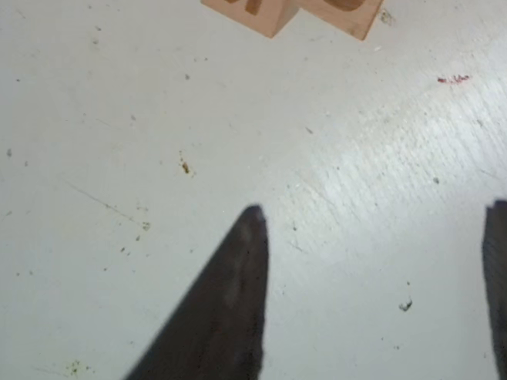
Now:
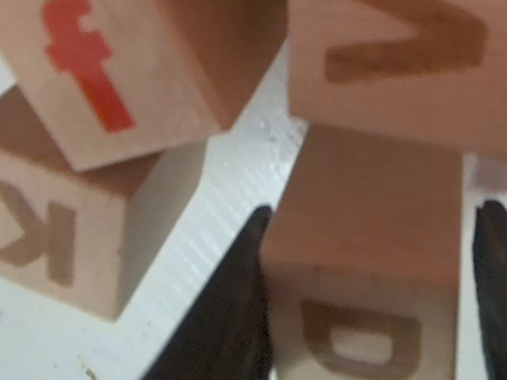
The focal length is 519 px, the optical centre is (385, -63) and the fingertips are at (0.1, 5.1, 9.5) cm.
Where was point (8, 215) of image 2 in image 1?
out of view
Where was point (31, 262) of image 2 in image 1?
out of view
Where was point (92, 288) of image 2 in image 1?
[266, 15]
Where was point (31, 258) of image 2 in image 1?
out of view
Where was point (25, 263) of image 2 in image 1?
[235, 0]
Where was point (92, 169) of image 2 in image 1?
out of view
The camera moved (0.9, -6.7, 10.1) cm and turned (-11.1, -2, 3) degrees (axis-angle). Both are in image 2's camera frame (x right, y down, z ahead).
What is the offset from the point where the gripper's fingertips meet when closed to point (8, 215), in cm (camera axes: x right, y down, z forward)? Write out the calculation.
Same point in image 1: out of view, so can't triangulate
Depth ≈ 8.6 cm
Right of the camera ≈ -6.3 cm
Down from the camera ≈ 4.3 cm
From the fingertips = (right, down, depth) - fingertips = (-6.3, 4.3, 8.6) - (0.1, 5.1, 9.5) = (-6.4, -0.8, -0.9) cm
Between the fingers? no
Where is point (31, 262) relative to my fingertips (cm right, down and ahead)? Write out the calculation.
Same point in image 1: out of view, so can't triangulate
Depth ≈ 8.9 cm
Right of the camera ≈ -6.1 cm
Down from the camera ≈ 5.2 cm
From the fingertips = (right, down, depth) - fingertips = (-6.1, 5.2, 8.9) - (0.1, 5.1, 9.5) = (-6.2, 0.1, -0.6) cm
Between the fingers? no
